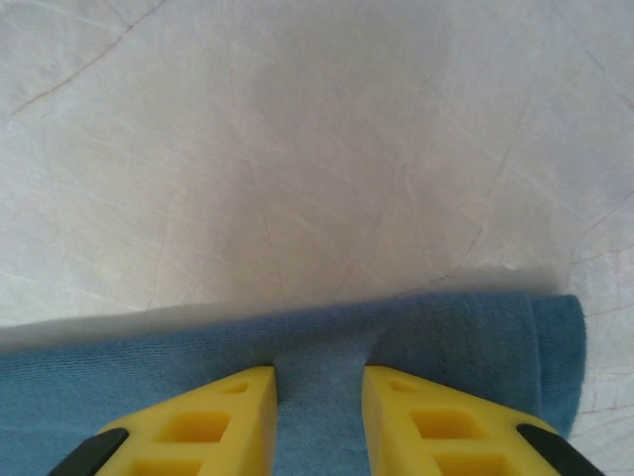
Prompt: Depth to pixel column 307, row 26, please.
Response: 6.5 centimeters, roughly.

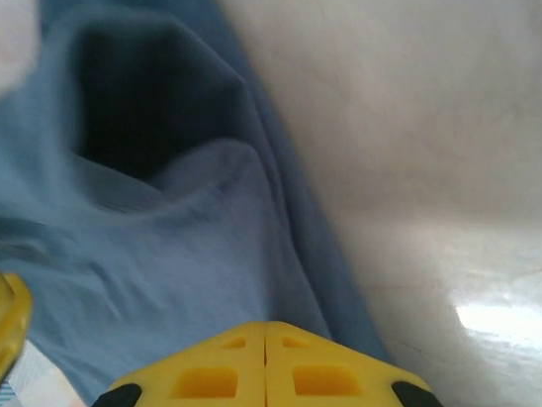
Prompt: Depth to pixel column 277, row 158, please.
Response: 10.8 centimeters, roughly.

